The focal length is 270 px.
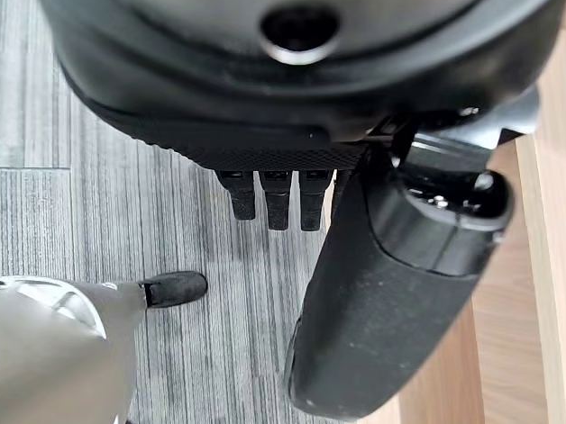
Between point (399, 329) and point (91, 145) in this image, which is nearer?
point (399, 329)

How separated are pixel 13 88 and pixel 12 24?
0.13 m

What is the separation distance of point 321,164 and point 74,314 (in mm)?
235

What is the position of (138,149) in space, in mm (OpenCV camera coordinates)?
(-290, -125, 568)

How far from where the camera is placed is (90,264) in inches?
20.94

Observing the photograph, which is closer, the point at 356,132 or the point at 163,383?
the point at 356,132

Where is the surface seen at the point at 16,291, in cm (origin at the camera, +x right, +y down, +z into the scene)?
(-20.2, 6.0, 21.2)

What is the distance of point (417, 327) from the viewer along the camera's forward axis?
0.190ft

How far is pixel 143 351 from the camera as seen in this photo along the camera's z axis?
53.4 centimetres

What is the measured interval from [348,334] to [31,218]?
65.8cm

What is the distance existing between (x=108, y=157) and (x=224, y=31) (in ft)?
2.01

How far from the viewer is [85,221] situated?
1.762 feet

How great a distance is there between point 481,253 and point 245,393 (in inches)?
25.62

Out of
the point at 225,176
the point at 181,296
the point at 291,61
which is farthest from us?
the point at 181,296

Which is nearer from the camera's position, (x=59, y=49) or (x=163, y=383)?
(x=59, y=49)

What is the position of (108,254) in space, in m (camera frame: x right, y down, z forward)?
(-0.336, 0.082, 0.540)

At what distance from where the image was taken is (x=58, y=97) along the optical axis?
1.796ft

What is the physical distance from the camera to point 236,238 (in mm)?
595

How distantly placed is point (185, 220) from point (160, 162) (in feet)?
0.42

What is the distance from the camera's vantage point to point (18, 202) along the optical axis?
51.6cm

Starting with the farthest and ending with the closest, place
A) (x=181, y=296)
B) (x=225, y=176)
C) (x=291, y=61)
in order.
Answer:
(x=181, y=296) > (x=225, y=176) > (x=291, y=61)

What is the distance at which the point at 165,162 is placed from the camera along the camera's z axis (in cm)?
57.6

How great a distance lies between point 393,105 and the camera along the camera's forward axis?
0.05 m
